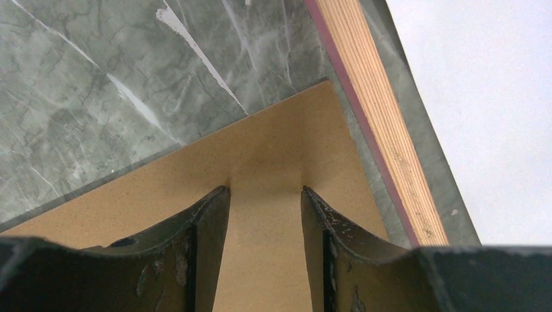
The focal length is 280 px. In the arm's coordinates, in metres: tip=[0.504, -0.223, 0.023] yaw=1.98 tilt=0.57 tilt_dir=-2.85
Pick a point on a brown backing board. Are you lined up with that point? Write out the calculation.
Brown backing board: at (286, 149)
Spot straight below the gripper: (263, 185)
Error right in the image ~ 0.013 m
Error up in the image ~ 0.022 m
Image right, in the arm's axes = (cos(yaw), sin(yaw)) = (cos(1.98), sin(1.98)) = (-0.398, 0.917)
Image up, in the arm's axes = (-sin(yaw), cos(yaw)) = (-0.917, -0.398)
Move = error right * image right + error up * image up = 0.013 * (-0.398, 0.917) + 0.022 * (-0.917, -0.398) = (-0.025, 0.003) m
New position = tip + move = (0.504, -0.223) + (-0.025, 0.003) = (0.479, -0.220) m
Distance to move = sqrt((-0.025)**2 + 0.003**2) = 0.025 m
Lined up (within 0.02 m)? 0.025 >= 0.02, so no
